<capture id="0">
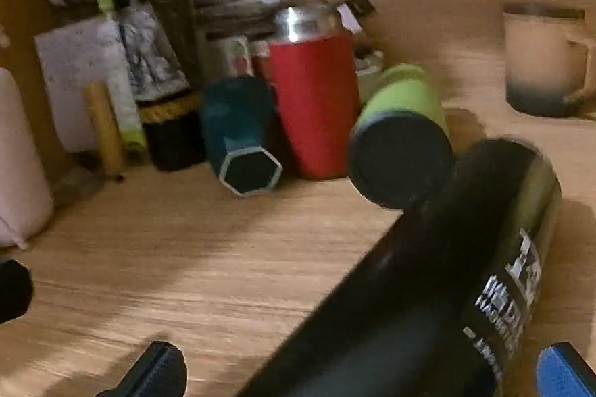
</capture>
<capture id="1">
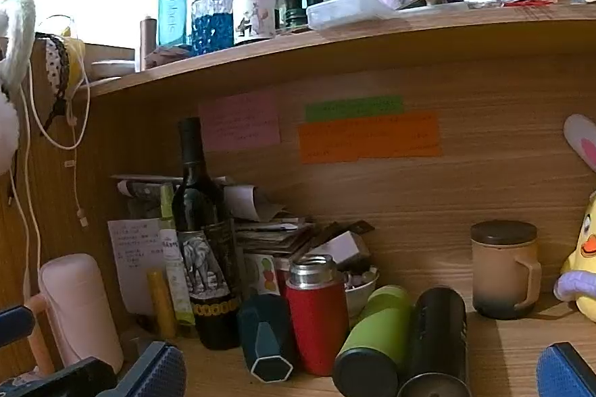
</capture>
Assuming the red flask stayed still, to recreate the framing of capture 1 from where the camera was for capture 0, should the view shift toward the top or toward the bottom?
Toward the top.
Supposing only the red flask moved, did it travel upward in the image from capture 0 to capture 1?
No.
